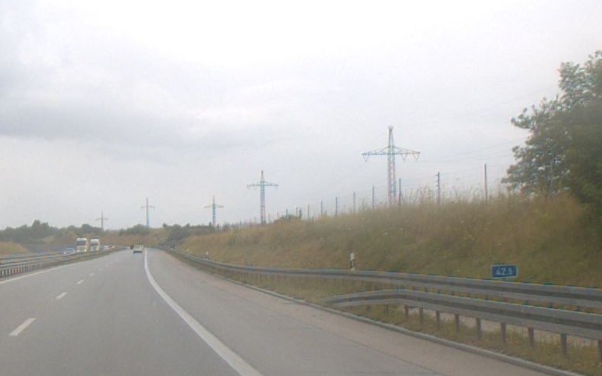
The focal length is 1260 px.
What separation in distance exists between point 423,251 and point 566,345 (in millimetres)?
23585

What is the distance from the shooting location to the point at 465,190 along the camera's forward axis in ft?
143

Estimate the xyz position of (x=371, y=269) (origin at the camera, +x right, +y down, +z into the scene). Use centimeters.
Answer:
(237, 266, 4353)

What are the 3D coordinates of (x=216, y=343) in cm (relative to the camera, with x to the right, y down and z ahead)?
(-143, 251, 2124)

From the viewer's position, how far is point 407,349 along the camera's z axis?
67.2ft

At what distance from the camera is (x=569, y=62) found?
31483mm

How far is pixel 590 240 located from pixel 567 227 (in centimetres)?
213

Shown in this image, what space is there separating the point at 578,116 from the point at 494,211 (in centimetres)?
862

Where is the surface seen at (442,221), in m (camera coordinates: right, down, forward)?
(4.64, 1.09, 42.79)

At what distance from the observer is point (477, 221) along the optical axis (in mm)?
40313

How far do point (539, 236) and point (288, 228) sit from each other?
132ft

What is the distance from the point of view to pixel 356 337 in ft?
77.7

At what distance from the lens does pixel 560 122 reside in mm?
32085

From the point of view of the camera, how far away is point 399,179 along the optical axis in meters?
48.5

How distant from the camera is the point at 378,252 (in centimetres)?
4519

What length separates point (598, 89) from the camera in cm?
3135
